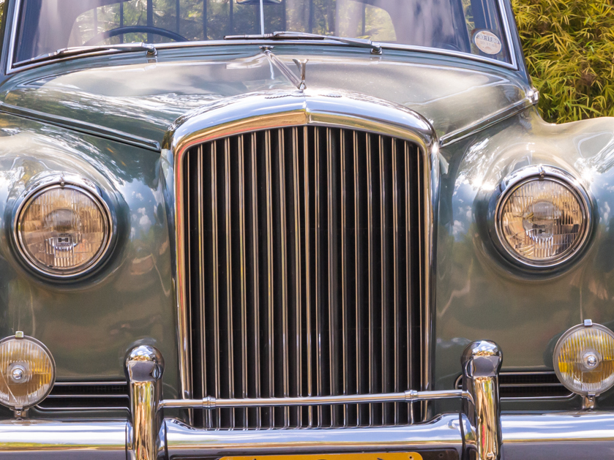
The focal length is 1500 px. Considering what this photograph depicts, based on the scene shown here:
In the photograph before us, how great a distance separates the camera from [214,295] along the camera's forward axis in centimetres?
330

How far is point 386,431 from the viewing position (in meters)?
3.17

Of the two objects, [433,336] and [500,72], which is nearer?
[433,336]

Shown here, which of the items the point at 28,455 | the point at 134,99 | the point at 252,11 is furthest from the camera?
the point at 252,11

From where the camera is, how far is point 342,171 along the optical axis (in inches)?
131

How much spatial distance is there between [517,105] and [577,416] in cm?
106

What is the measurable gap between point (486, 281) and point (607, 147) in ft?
1.78

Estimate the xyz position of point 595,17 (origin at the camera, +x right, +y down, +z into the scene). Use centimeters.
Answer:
(171, -126, 894)

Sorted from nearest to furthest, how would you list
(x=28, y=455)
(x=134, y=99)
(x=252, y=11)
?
(x=28, y=455) → (x=134, y=99) → (x=252, y=11)

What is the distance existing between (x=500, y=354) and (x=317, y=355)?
1.33 ft

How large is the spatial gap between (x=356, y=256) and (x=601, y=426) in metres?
0.65

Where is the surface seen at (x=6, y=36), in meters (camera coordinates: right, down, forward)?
(-0.91, -0.59, 4.57)

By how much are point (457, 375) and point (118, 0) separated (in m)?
1.80

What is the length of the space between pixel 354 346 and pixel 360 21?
1.45m

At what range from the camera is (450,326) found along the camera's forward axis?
333 cm

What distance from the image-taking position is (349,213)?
10.9 feet

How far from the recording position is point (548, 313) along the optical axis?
11.0ft

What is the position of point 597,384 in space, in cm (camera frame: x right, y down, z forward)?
(65, 34, 332)

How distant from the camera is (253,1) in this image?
4495mm

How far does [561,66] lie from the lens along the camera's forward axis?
28.9ft

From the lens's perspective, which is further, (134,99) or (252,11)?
(252,11)

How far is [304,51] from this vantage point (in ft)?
14.2

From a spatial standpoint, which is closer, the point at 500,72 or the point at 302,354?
the point at 302,354
